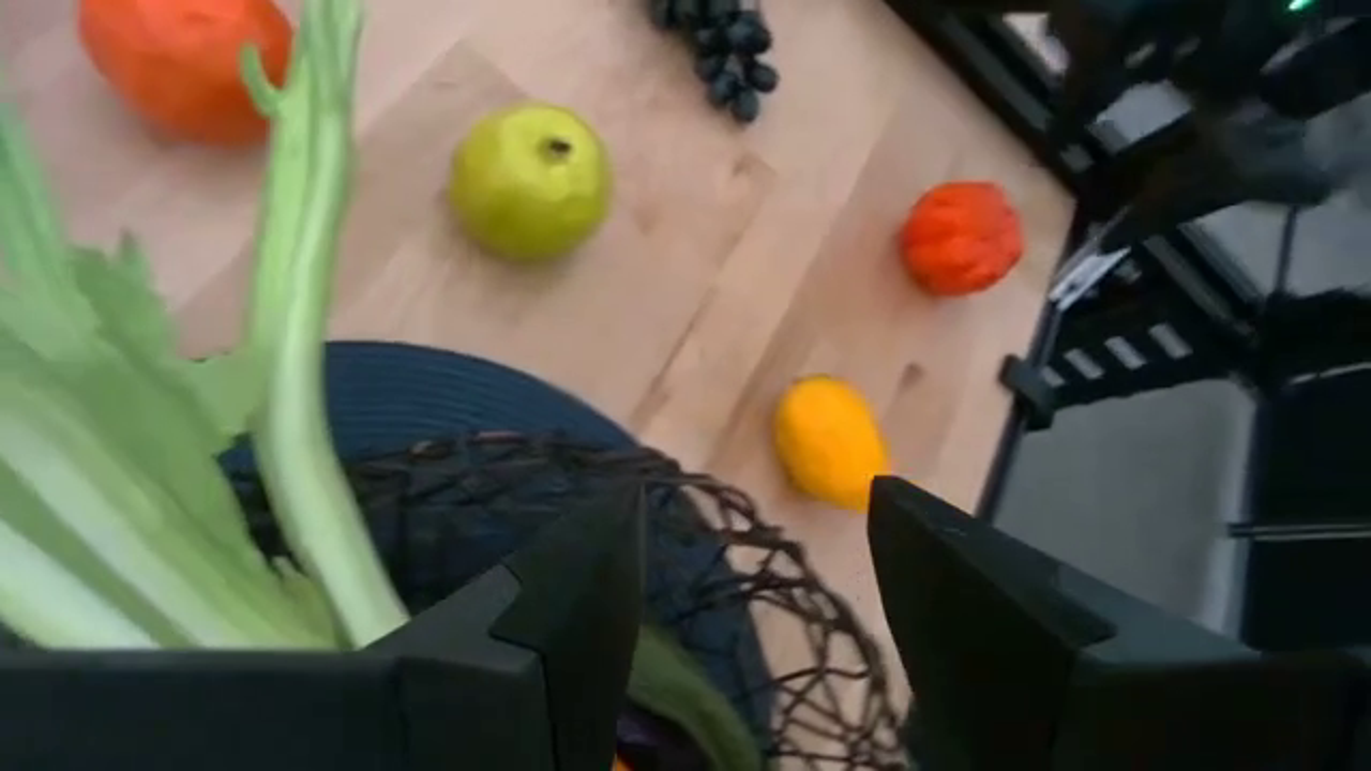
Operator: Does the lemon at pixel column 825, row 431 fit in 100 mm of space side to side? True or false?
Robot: True.
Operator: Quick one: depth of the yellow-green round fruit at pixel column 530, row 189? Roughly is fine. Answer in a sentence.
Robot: The yellow-green round fruit at pixel column 530, row 189 appears at a camera distance of 302 mm.
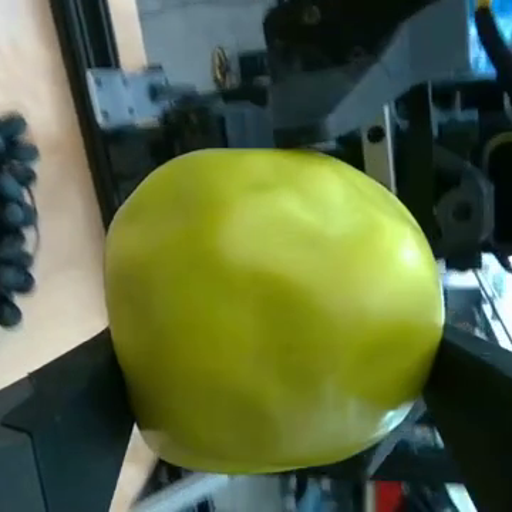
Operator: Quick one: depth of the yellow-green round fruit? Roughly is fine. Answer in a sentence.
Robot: The yellow-green round fruit appears at a camera distance of 77 mm.
